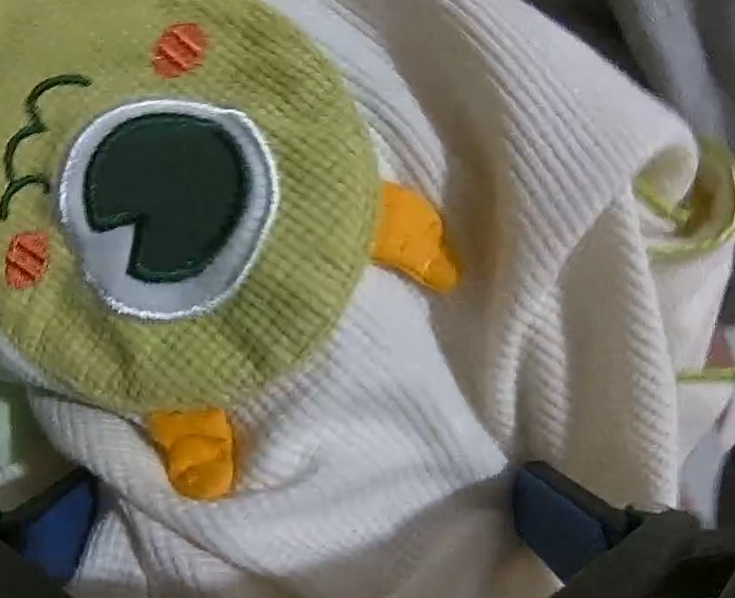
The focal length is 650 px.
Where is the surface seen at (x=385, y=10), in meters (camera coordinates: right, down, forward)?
(0.004, -0.058, 0.123)

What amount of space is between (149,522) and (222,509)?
0.015 meters

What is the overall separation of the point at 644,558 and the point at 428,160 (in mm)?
83

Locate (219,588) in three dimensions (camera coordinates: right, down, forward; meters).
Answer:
(-0.028, 0.056, 0.115)

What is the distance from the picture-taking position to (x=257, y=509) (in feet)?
0.372

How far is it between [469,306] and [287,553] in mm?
59

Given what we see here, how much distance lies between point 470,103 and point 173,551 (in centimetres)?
10.3

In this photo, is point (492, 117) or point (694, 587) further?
point (492, 117)

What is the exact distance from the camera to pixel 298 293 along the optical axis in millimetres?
105

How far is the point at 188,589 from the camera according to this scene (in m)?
0.115

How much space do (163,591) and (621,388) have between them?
10.1cm

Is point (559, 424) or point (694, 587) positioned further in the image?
point (559, 424)

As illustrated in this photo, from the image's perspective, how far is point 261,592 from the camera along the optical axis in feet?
0.385

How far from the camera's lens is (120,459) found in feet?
0.358

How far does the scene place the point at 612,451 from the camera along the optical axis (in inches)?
5.08

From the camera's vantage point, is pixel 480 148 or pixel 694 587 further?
pixel 480 148

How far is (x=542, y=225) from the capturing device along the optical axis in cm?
12.0

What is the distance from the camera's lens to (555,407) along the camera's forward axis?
5.27 inches

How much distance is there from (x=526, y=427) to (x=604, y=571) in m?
0.054

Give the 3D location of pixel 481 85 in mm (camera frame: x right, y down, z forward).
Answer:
(22, -41, 120)

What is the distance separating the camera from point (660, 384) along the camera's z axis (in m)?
0.125
